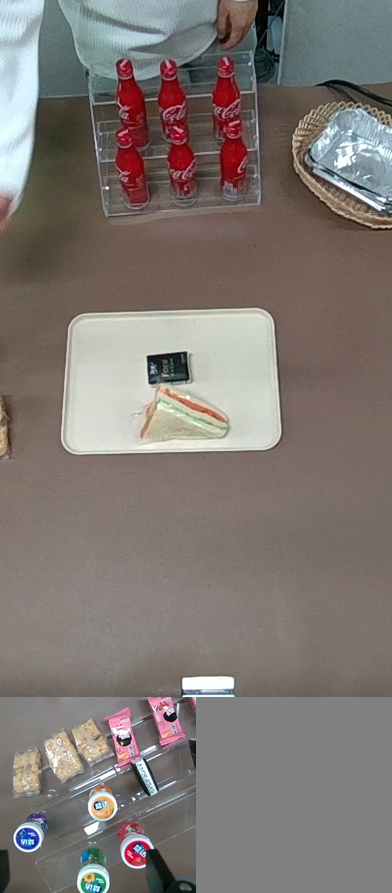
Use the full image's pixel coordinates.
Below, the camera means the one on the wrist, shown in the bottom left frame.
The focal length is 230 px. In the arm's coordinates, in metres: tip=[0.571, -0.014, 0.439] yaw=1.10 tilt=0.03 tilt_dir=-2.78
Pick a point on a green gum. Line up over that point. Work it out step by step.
Green gum: at (93, 878)
Going straight down, the gripper lands at: (94, 773)
Gap right in the picture ≈ -0.002 m
Gap up in the picture ≈ -0.147 m
Picture right, in the arm's axes = (cos(yaw), sin(yaw)) = (cos(1.10), sin(1.10)) = (0.454, 0.891)
Picture up, in the arm's axes = (-sin(yaw), cos(yaw)) = (-0.891, 0.454)
Move = gap right * picture right + gap up * picture up = -0.002 * (0.454, 0.891) + (-0.147) * (-0.891, 0.454) = (0.130, -0.069) m
New position = tip + move = (0.571, -0.014) + (0.130, -0.069) = (0.701, -0.083) m
Distance to move = sqrt(0.130^2 + (-0.069)^2) = 0.147 m
Already lined up (within 0.02 m)? 0.147 >= 0.02, so no
